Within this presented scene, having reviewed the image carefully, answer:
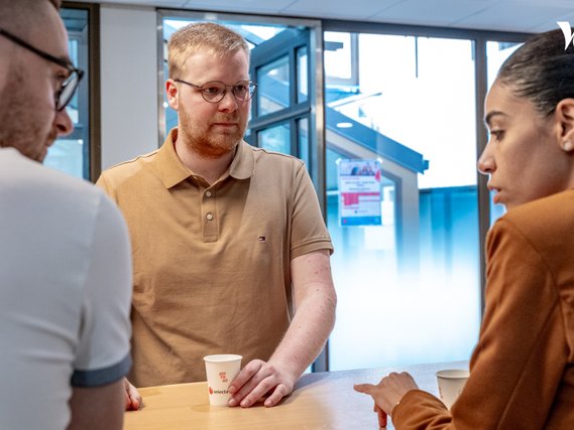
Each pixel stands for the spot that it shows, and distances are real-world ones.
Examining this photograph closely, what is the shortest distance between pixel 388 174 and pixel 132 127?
1.95m

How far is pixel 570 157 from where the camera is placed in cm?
109

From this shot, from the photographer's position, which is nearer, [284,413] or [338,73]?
[284,413]

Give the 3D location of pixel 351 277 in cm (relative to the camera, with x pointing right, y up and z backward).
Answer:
(48, -46, -537)

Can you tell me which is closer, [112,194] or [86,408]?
[86,408]

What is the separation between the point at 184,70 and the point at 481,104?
3971 millimetres

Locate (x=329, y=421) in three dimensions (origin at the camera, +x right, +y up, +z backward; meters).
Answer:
(0.08, -0.40, -1.42)

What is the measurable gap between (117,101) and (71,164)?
0.53m

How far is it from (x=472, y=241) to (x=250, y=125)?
195cm

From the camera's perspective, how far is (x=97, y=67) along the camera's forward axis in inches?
186

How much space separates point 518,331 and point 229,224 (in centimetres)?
123

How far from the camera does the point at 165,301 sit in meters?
2.00

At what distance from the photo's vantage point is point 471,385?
3.35 ft

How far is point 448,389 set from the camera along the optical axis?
1.36 metres

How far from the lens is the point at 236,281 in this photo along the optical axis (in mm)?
2055

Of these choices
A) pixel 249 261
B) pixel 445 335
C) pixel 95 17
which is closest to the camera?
pixel 249 261

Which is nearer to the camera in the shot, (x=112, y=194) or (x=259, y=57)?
(x=112, y=194)

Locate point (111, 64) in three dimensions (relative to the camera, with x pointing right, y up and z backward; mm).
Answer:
(-1133, 970, -4711)

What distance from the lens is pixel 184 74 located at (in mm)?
2108

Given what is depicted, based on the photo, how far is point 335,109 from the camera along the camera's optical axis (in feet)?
17.5

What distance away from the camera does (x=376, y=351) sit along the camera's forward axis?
5.40 meters

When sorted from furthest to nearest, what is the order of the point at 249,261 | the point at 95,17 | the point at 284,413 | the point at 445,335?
the point at 445,335
the point at 95,17
the point at 249,261
the point at 284,413

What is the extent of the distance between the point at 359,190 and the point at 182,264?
3493 mm
